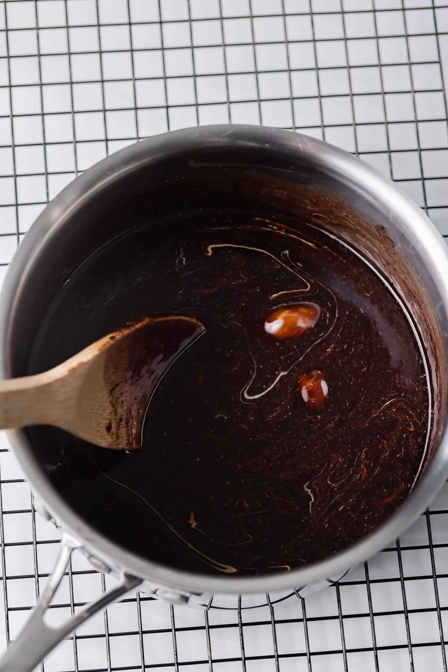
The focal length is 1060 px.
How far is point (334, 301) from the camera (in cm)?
43.7
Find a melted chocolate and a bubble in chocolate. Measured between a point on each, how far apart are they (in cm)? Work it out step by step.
Melted chocolate: pixel (246, 396), depth ≈ 42.1 cm
Bubble in chocolate: pixel (291, 320), depth ≈ 42.8 cm
Offset across the image ≈ 3.5 cm
Depth offset = 42.8 - 42.1 = 0.7 cm
Distance = √(offset across the image² + depth offset²) = √(3.5² + 0.7²) = 3.6 cm
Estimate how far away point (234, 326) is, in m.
0.427
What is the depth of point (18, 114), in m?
0.466
